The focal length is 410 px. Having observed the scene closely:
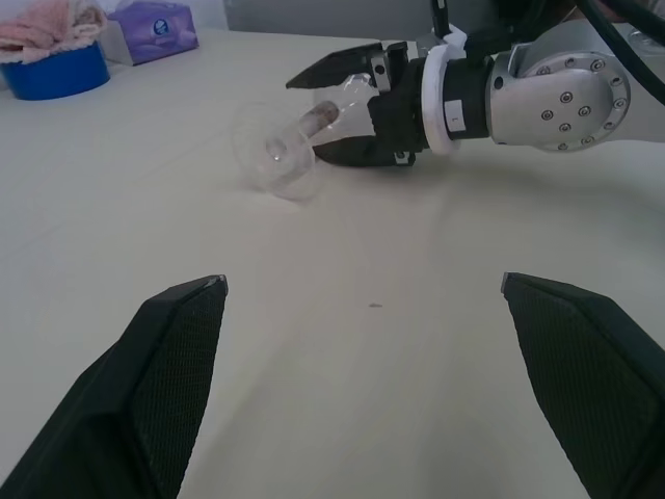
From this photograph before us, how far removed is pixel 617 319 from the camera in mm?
70

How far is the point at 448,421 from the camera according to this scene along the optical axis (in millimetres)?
147

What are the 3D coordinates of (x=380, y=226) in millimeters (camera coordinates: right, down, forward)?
(29, -16, 246)

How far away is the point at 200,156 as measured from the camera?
341mm

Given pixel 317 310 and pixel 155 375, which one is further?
pixel 317 310

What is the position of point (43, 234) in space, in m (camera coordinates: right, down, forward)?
(-0.190, -0.012, 0.266)

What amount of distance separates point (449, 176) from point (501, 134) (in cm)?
5.3

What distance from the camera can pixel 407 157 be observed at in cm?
27.3

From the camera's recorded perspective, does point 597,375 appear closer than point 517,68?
Yes

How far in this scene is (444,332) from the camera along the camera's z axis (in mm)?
181

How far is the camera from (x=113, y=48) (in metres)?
0.586

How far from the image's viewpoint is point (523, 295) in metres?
0.093

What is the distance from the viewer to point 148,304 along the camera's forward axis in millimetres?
78

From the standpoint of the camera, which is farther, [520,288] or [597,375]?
[520,288]

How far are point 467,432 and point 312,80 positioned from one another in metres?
0.231

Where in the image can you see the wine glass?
(283, 153)

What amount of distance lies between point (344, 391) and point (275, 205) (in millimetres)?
147

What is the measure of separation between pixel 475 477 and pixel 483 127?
0.186 meters
